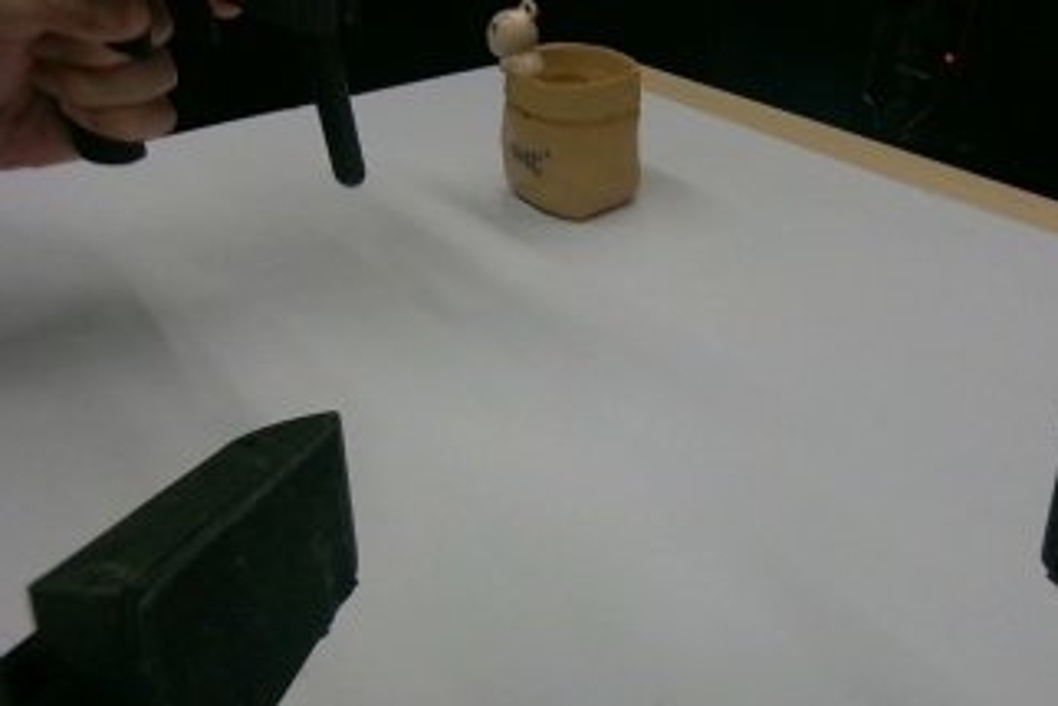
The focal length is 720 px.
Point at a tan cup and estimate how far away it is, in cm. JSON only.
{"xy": [573, 106], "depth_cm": 36.9}
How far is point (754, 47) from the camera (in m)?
1.58
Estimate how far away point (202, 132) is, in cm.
51.2
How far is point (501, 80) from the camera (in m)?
0.61
